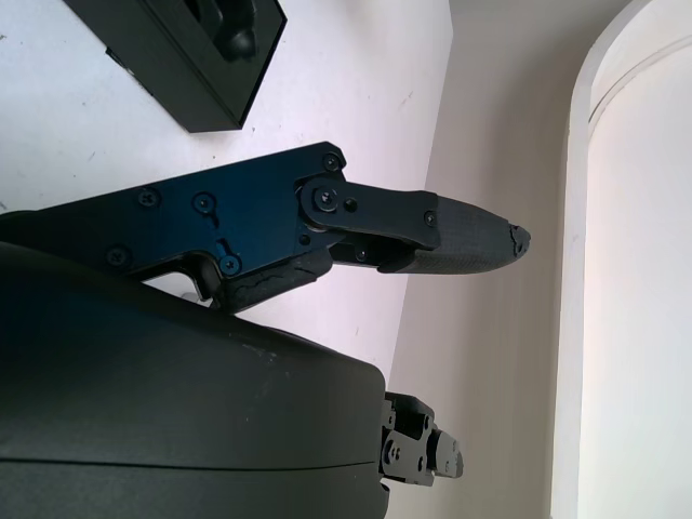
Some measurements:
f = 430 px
Input: which one is more distant the box at x=200, y=55 or the point at x=390, y=183
Output: The point at x=390, y=183.
Input: Between the point at x=653, y=276 and the box at x=200, y=55, how far is it? Roughly is fine.
Output: 781mm.
Input: how far apart the point at x=625, y=438 and the point at x=620, y=487
Roughly is fine.
Output: 71mm.
Input: From where this photo was taken, how far away is the point at x=620, y=487? Roughly is fine.
Output: 636mm.
Input: In this image, which is closer: the point at x=262, y=163 or the point at x=168, y=27?
Output: The point at x=262, y=163.
Input: the camera and the point at x=653, y=276 more than 400mm apart? Answer yes or no.
Output: Yes.
